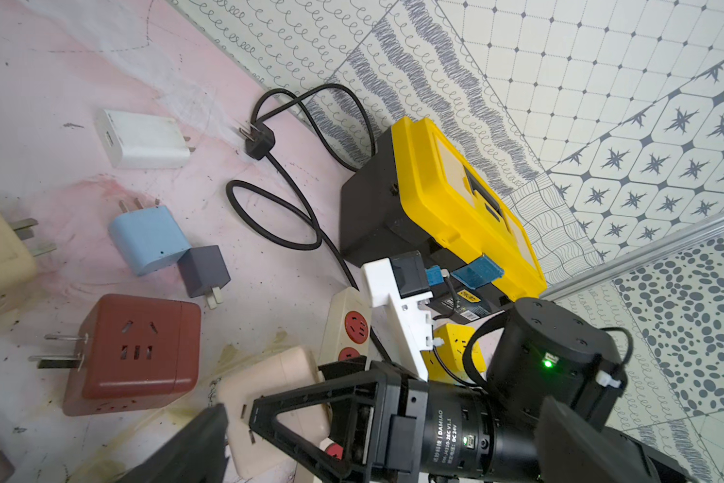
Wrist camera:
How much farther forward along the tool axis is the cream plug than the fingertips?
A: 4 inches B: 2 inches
A
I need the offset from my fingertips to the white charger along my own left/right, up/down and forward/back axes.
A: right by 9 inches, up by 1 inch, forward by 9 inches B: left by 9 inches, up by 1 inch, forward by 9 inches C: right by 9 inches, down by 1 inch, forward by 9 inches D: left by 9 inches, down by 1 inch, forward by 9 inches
B
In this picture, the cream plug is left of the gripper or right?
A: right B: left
B
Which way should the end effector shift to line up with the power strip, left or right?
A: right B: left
B
